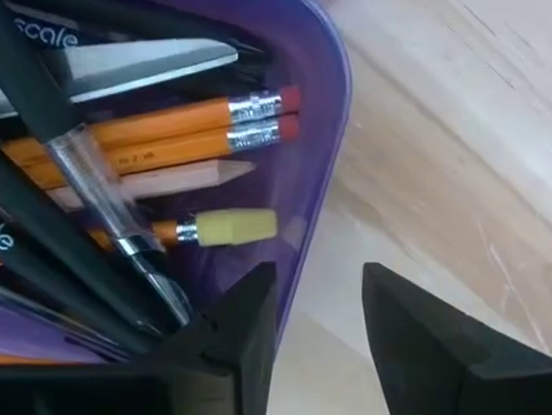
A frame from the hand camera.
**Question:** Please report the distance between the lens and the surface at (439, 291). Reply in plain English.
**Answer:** About 14.8 cm.

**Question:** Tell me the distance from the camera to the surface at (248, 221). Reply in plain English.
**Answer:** Roughly 11.5 cm from the viewpoint.

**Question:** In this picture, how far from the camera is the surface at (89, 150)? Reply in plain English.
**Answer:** I'd say 10.0 cm.

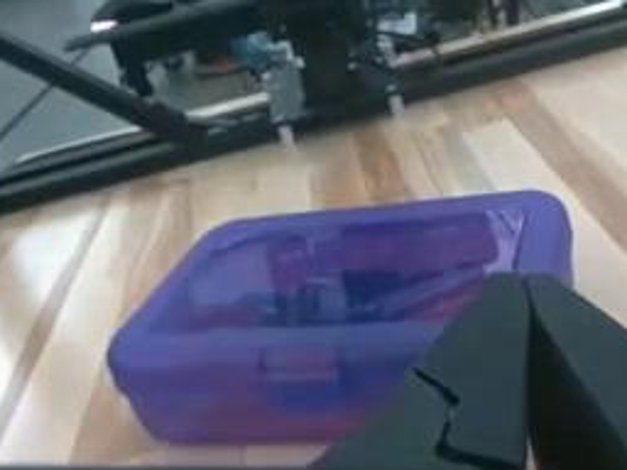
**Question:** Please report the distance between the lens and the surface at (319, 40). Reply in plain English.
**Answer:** About 73.4 cm.

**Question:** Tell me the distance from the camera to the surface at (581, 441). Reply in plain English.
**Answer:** Roughly 7.4 cm from the viewpoint.

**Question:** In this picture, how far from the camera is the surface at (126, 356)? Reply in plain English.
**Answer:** I'd say 38.1 cm.

